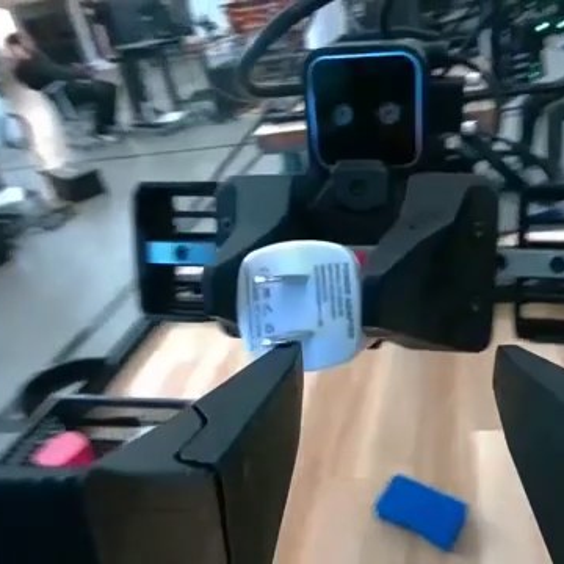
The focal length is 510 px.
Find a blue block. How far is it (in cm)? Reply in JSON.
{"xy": [414, 506], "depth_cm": 37.8}
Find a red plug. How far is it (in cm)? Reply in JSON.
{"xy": [66, 451], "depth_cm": 44.5}
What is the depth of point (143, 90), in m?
4.580
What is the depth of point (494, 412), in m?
0.468
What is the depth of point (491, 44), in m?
1.556
